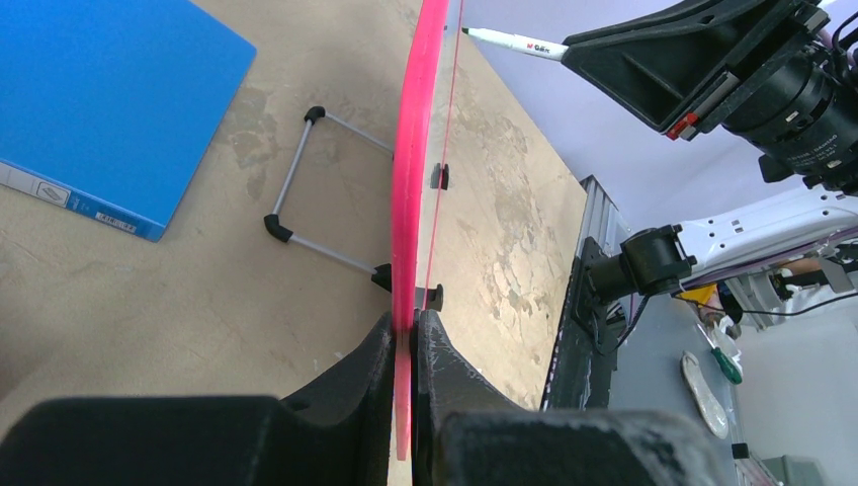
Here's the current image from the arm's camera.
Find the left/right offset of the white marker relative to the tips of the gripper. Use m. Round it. 0.07 meters right
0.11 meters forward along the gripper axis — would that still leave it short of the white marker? Yes
